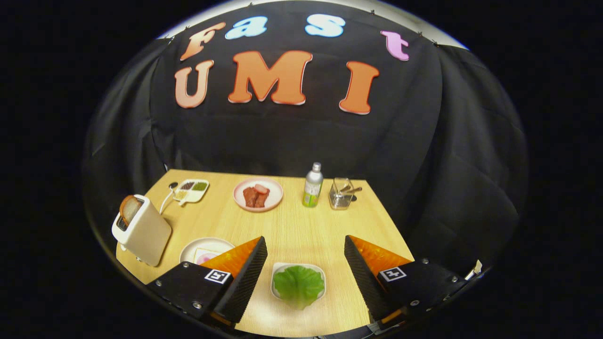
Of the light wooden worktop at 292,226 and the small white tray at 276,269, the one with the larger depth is the light wooden worktop.
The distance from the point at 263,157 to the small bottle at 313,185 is 37.7 cm.
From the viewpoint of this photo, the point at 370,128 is 65.8 cm away.
